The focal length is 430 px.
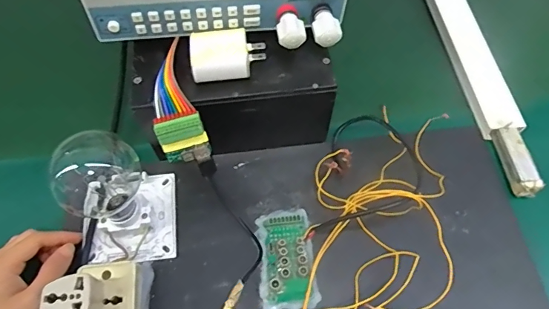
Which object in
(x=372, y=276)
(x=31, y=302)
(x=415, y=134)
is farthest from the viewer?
(x=415, y=134)

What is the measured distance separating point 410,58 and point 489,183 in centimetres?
16.9

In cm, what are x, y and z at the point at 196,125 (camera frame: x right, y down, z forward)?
(-6.8, -2.5, 37.8)

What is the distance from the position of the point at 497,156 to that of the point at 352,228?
18.1 cm

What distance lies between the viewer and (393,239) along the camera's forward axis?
42.7 centimetres

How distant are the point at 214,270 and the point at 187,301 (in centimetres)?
3.6

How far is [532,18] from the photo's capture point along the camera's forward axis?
28.17 inches

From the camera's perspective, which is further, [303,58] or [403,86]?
[403,86]

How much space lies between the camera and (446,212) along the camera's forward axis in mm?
431

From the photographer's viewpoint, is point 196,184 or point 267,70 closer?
point 267,70

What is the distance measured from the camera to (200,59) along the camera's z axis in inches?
14.22

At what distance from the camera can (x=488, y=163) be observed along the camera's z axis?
17.93 inches

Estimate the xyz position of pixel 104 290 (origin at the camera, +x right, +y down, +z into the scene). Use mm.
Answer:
(-145, 116, 372)

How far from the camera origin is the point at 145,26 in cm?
36.4

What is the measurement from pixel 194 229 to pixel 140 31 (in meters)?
0.19

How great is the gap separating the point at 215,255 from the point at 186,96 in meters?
0.15

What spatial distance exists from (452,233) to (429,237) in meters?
0.02

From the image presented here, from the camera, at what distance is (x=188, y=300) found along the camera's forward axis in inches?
15.68

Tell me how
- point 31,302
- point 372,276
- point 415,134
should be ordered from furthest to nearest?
point 415,134 > point 372,276 > point 31,302

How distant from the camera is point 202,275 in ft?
1.33

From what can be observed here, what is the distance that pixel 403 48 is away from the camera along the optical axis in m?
0.52

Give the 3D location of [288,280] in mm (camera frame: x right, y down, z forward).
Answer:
(13, 116, 399)

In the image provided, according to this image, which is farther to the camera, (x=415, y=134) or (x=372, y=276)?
(x=415, y=134)
